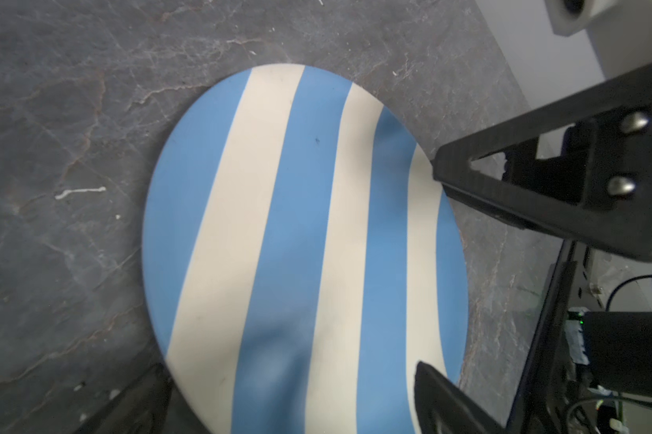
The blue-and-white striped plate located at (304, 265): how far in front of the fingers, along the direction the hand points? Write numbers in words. Five centimetres.
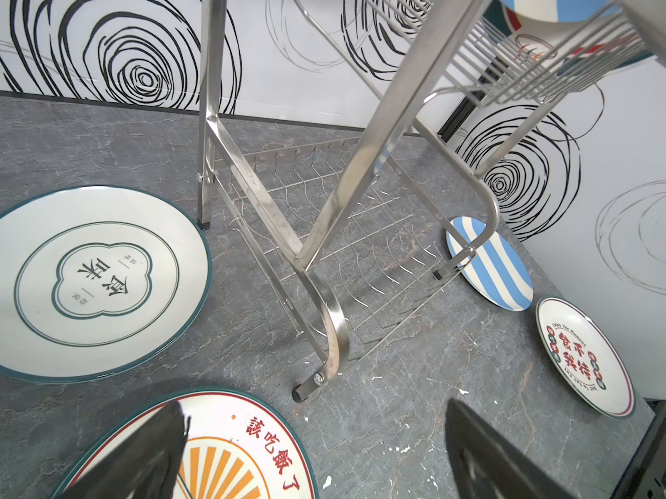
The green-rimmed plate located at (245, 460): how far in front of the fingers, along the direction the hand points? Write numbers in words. Nine centimetres.
